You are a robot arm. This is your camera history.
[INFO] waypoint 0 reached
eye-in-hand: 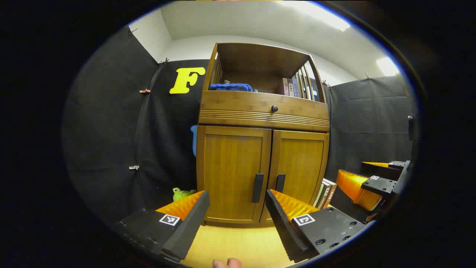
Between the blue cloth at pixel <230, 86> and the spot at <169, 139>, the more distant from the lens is the spot at <169, 139>.
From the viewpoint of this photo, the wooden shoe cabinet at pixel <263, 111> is 44.2 cm away.
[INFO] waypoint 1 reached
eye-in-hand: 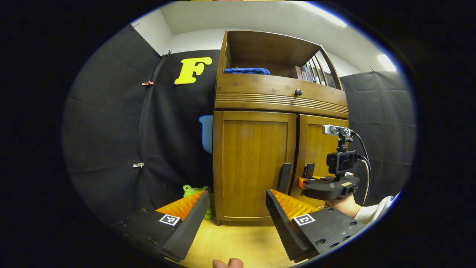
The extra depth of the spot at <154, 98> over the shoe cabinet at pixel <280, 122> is 36.8 cm.
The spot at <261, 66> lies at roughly 75.9 cm from the camera.
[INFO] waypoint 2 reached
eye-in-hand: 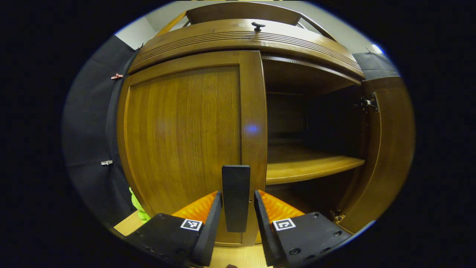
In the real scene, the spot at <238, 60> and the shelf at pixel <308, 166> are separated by 25.0 cm, point to point.
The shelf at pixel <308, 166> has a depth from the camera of 20.3 cm.
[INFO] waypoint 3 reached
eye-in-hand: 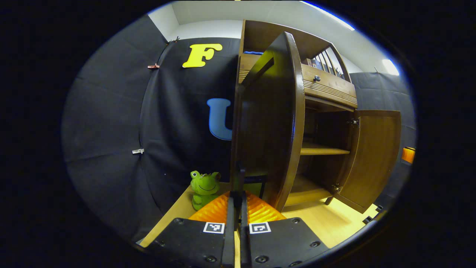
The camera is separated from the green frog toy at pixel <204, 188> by 47.0 cm.
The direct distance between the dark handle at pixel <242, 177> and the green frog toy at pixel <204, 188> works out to 44.7 cm.
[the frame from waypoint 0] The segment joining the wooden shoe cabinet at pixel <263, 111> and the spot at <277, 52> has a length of 51.6 cm.
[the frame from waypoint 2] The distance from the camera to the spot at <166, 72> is 14.3 cm.
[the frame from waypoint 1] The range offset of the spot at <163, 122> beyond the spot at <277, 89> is 39.8 cm.
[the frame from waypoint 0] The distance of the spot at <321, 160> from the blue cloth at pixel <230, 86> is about 55.3 cm.
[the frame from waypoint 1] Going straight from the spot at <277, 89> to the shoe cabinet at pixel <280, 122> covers 13.9 cm.
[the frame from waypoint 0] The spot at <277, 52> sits 53.6 cm from the camera.
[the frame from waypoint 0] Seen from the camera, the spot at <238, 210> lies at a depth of 43.5 cm.
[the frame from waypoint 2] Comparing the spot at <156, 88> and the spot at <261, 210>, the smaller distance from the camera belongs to the spot at <261, 210>.
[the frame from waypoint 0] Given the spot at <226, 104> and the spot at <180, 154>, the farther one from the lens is the spot at <180, 154>.
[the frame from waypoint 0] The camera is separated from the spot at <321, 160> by 41.9 cm.
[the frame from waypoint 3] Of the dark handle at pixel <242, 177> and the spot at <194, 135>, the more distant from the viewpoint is the spot at <194, 135>.
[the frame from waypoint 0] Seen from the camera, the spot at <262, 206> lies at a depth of 43.4 cm.
